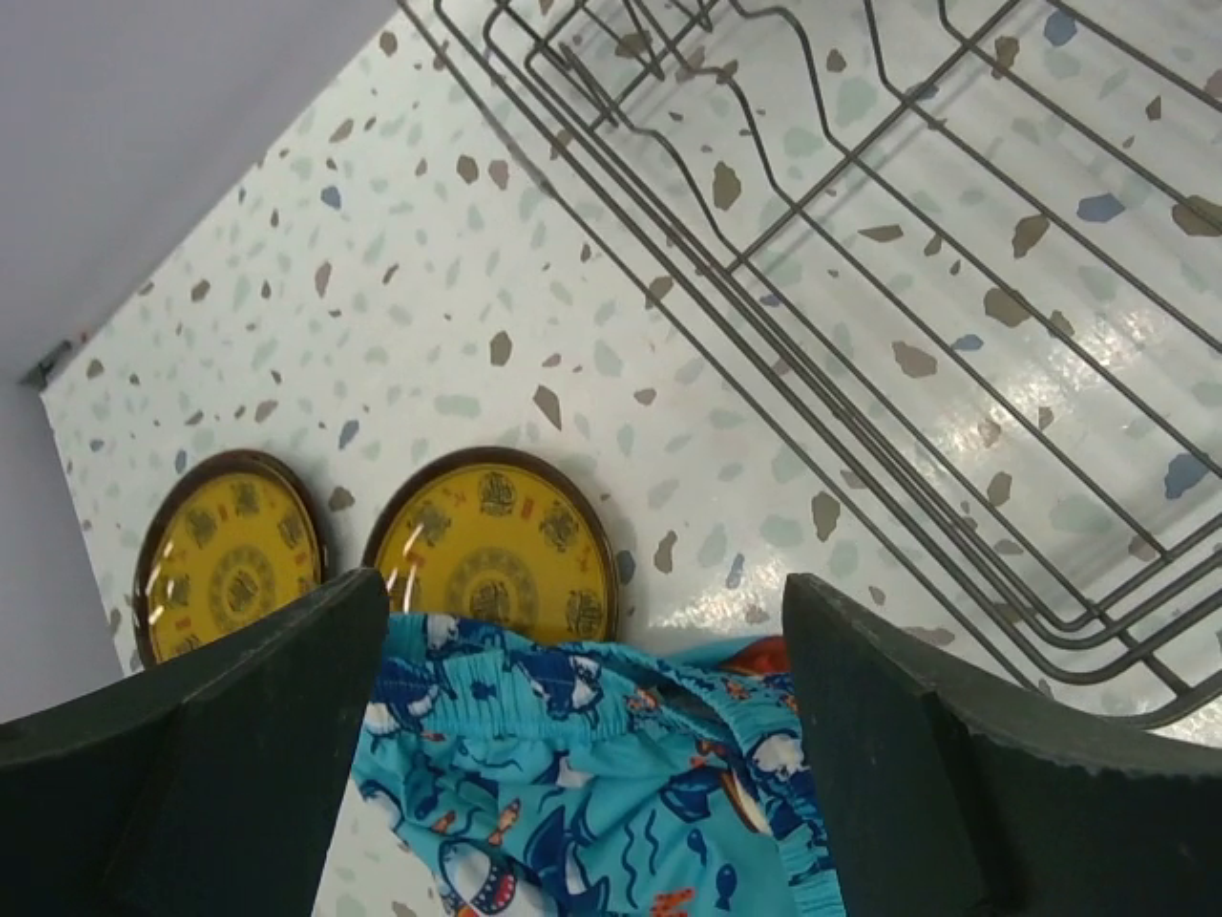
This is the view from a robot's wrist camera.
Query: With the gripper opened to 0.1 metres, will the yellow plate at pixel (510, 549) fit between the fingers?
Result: Yes.
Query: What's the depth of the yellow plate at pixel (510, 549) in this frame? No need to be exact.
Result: Maybe 0.37 metres.
